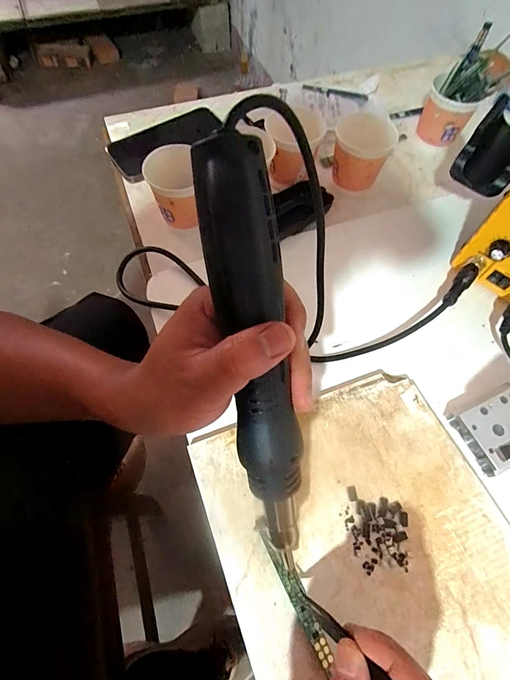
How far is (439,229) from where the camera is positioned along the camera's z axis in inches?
16.58

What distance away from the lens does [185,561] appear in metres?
0.86

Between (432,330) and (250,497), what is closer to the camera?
(250,497)

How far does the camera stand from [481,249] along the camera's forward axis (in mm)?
357

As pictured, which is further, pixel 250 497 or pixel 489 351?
pixel 489 351

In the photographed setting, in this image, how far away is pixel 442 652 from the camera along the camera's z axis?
0.24 meters

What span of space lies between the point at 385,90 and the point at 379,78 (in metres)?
0.02

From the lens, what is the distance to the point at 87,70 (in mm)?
1640

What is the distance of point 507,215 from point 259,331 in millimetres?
292

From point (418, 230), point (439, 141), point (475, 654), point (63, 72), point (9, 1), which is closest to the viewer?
point (475, 654)

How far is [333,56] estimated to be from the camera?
3.988 ft

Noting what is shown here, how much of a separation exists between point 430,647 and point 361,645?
0.10 m

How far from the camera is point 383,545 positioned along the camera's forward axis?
0.27 metres

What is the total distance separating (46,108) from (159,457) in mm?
1556

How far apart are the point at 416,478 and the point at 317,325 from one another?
0.15 m

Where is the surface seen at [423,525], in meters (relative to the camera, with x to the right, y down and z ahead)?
(0.131, 0.143, 0.276)

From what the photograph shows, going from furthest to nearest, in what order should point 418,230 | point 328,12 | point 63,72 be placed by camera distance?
point 63,72, point 328,12, point 418,230

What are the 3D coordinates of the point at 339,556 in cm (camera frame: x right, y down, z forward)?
(6.3, 16.0, 26.4)

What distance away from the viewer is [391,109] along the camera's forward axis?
53.6 cm

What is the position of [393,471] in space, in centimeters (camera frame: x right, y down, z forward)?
(11.3, 10.8, 29.2)

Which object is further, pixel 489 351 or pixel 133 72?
pixel 133 72

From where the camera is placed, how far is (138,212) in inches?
17.32

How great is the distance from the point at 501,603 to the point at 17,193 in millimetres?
1767
